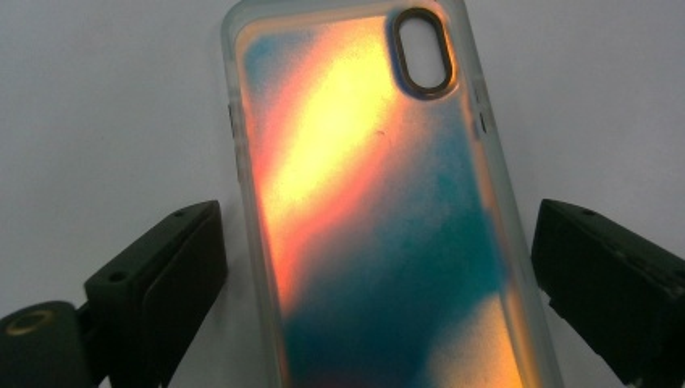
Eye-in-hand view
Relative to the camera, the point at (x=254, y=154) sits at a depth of 0.105 metres.
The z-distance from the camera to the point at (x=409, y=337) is 0.098 metres.
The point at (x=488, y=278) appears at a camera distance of 0.103 metres.
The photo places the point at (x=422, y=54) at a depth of 0.114 metres.
